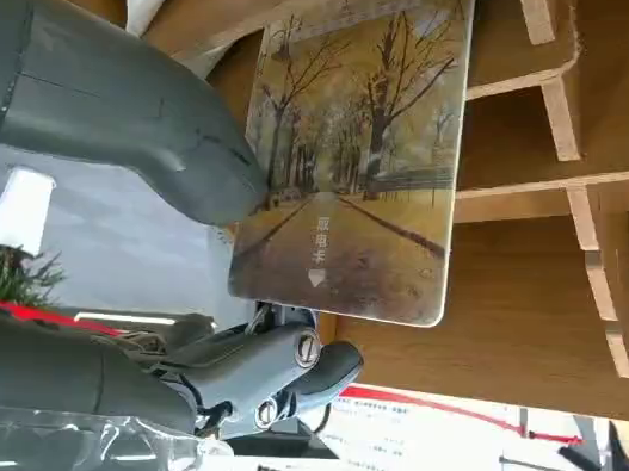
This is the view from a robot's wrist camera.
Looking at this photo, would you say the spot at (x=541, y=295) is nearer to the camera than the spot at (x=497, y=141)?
no
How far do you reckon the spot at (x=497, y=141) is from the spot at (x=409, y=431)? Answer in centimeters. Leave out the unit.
513.4
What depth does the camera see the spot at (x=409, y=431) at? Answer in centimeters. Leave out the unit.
486.2
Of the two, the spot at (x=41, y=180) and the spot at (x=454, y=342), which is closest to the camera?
spot at (x=454, y=342)
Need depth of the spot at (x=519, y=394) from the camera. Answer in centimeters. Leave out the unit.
17.5
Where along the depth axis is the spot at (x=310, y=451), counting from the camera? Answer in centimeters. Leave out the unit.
126.6
